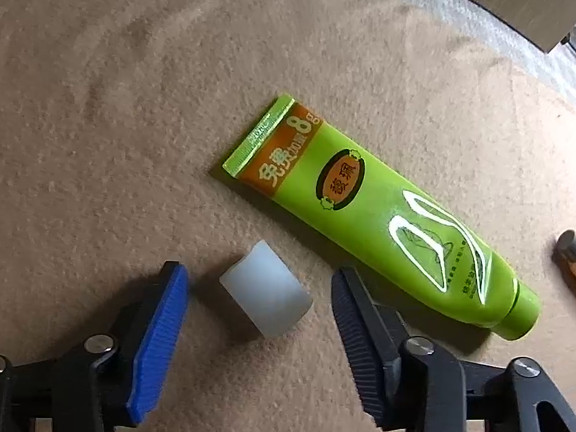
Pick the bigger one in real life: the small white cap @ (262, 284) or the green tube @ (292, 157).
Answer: green tube
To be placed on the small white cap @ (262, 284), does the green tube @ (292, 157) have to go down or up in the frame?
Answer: down
